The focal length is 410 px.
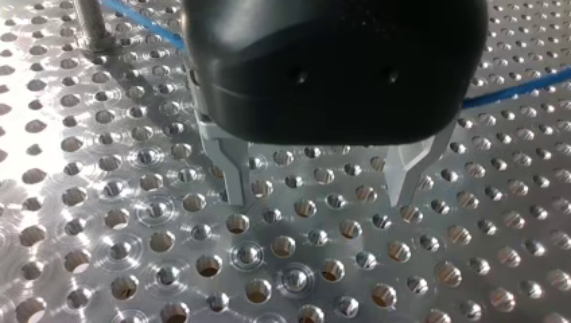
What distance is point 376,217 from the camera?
170 mm

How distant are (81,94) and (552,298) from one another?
219 mm

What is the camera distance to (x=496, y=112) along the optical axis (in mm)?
220

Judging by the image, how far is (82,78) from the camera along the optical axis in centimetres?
20.2

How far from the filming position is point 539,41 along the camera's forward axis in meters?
0.274

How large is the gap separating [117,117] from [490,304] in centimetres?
17.3

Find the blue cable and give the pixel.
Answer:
(516, 90)

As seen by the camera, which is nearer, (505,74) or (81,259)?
(81,259)

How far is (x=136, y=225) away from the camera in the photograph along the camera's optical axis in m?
0.155

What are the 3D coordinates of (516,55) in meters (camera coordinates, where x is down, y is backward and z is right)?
(-0.075, -0.259, 0.143)

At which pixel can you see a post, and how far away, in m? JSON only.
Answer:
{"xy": [92, 28], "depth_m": 0.207}

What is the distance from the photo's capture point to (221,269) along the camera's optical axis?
0.483 feet

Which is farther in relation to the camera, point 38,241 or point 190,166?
point 190,166

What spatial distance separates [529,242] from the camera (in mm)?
169

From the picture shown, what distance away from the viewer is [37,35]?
219mm

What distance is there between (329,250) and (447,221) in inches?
2.12

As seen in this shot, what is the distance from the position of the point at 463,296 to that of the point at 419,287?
1.6 centimetres

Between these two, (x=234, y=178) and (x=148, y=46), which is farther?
(x=148, y=46)

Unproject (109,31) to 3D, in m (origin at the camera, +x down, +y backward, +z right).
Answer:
(-0.079, -0.227, -0.100)
